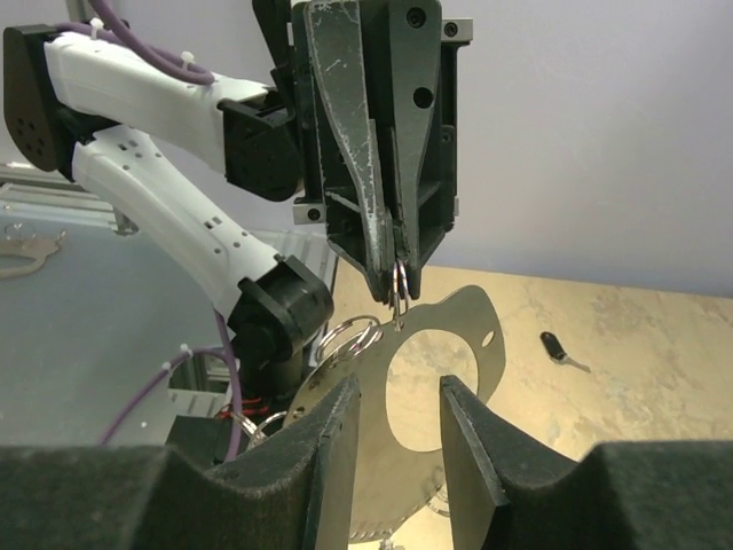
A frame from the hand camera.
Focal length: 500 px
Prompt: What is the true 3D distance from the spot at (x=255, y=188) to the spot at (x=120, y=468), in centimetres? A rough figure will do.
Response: My estimate is 34 centimetres.

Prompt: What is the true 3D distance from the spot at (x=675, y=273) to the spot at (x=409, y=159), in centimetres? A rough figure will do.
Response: My estimate is 77 centimetres.

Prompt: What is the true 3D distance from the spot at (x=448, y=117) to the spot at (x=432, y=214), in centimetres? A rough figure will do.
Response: My estimate is 5 centimetres.

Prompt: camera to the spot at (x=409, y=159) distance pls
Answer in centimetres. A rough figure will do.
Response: About 18 centimetres from the camera.

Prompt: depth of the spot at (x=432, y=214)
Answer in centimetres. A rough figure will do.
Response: Estimated at 23 centimetres.

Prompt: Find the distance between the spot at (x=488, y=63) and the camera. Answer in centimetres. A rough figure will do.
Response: I'd estimate 61 centimetres.

